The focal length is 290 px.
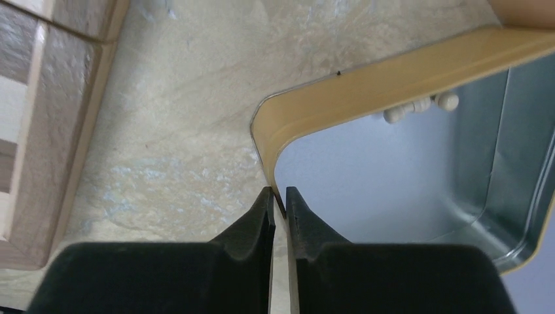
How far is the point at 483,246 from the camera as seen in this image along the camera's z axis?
23.3cm

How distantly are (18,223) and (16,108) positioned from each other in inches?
2.63

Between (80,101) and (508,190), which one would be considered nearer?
(80,101)

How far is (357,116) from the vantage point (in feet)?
0.417

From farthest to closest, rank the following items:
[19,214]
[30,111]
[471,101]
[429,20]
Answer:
[471,101]
[429,20]
[19,214]
[30,111]

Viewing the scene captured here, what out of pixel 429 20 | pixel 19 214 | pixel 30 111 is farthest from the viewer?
pixel 429 20

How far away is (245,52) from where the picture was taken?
0.507 feet

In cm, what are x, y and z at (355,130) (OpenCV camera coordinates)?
(5.0, -2.1, 19.4)

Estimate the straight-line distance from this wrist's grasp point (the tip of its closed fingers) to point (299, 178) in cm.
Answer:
5.6

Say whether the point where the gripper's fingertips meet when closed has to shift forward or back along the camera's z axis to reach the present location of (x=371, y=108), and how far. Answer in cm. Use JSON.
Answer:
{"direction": "back", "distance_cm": 2.1}

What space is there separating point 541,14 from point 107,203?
10.97 inches

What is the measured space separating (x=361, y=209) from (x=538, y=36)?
0.149 meters

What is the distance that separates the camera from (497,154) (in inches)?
8.56

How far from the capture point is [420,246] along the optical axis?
0.034 meters

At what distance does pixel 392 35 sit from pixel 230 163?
5.02 inches

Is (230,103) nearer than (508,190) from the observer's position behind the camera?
Yes

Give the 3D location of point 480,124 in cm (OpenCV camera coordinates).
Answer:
(14.5, -2.7, 20.7)

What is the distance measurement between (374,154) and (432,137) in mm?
45

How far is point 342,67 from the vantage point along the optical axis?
0.560 ft

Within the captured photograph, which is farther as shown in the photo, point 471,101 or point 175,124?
point 471,101

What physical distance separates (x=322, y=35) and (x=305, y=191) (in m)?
0.106

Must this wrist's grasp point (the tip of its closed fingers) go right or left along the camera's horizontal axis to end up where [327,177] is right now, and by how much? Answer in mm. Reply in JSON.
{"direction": "right", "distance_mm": 34}

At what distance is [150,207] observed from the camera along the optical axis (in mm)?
191

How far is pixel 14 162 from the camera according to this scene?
5.23 inches

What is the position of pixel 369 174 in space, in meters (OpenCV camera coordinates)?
(0.065, 0.010, 0.214)

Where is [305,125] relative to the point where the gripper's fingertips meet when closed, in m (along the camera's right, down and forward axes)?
(0.012, -0.032, -0.018)

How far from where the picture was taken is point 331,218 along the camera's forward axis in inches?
8.94
